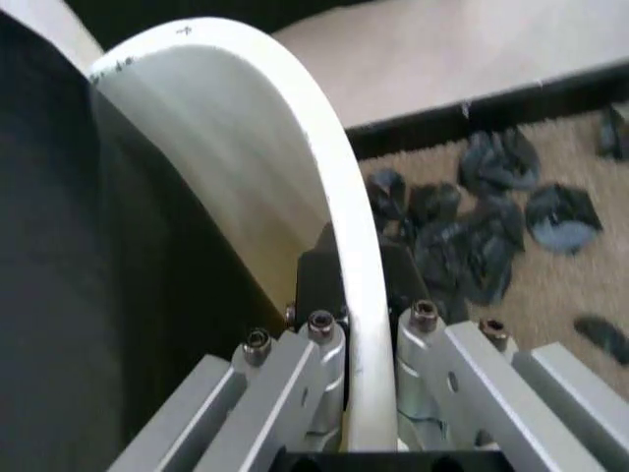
(1) Tell me how far into the scene the spot at pixel 243,134 sits, measured from the camera.
Solution: about 17.4 cm
(2) The spot at pixel 429,93 is how far from the camera?
Solution: about 38.4 cm
(3) Of the spot at pixel 519,247 and the spot at pixel 72,103, which has the smaller depth?
Solution: the spot at pixel 72,103
(4) The spot at pixel 429,93 and the spot at pixel 613,109: distance?
Solution: about 20.2 cm
(5) In three-dimensional space, how far apart are the spot at pixel 243,134 and the spot at pixel 519,247?
Solution: about 34.4 cm
